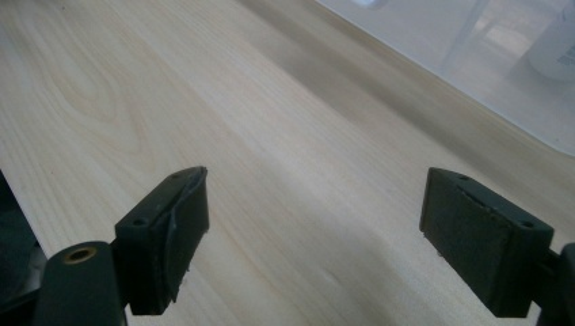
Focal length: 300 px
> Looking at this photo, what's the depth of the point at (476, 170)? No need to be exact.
roughly 141 millimetres
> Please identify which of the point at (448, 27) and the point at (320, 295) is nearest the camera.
the point at (320, 295)
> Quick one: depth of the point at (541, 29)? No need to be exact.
roughly 175 millimetres
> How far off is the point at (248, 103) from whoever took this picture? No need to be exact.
roughly 165 millimetres
